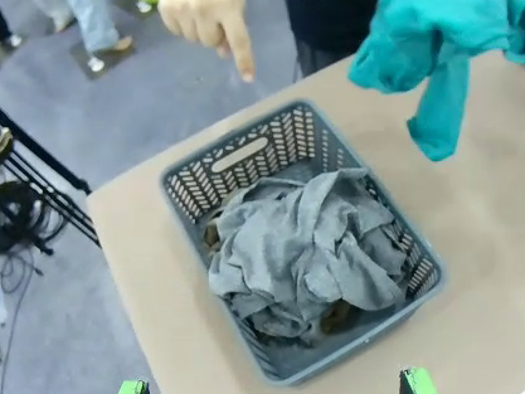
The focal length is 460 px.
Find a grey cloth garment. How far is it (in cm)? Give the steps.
Pixel: (310, 244)
Endpoints: (215, 292), (390, 214)
Size in pixels = √((390 - 215)² + (292 - 214)²) = 192 px
Physical size ≈ 20.7 cm
Distance from the camera = focal length · physical size / size in pixels = 460 · 20.7 / 192 = 49.6 cm
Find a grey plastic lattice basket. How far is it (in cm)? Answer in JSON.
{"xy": [293, 142], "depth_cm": 63.1}
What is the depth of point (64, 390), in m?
1.498
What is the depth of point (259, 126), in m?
0.573
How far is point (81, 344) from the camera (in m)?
1.562
